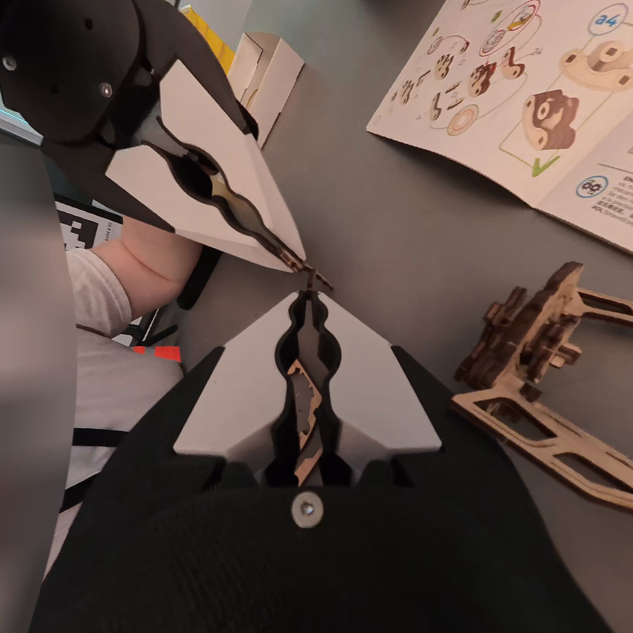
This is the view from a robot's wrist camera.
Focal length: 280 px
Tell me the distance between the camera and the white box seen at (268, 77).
311 mm.

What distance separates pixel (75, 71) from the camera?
118 mm.

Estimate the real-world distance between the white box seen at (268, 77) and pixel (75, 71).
258 mm.

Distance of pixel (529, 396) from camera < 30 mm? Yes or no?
No.

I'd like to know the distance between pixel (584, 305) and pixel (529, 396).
42 mm.

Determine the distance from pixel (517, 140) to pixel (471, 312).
76 mm.

